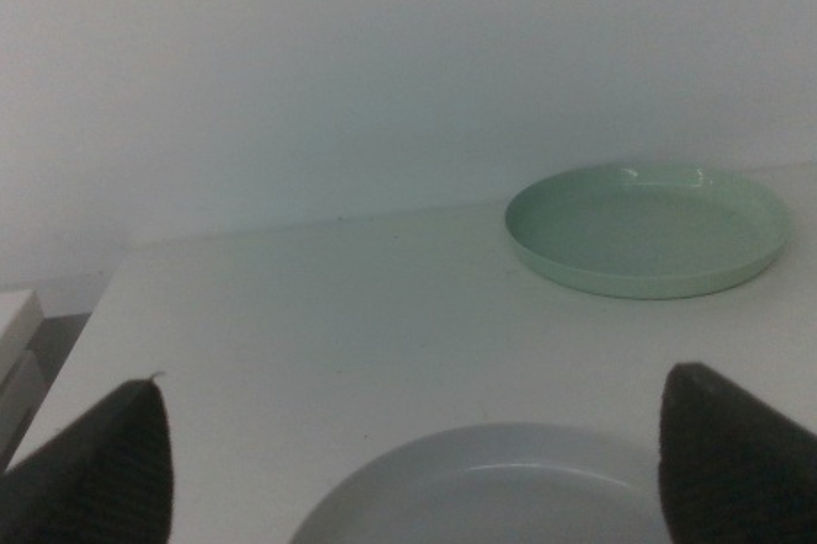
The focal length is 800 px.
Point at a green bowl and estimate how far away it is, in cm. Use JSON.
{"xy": [650, 228], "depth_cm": 59.7}
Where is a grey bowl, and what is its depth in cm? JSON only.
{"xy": [499, 500], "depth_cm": 36.9}
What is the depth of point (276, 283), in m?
0.581
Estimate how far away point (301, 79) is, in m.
0.616
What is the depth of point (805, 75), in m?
0.632
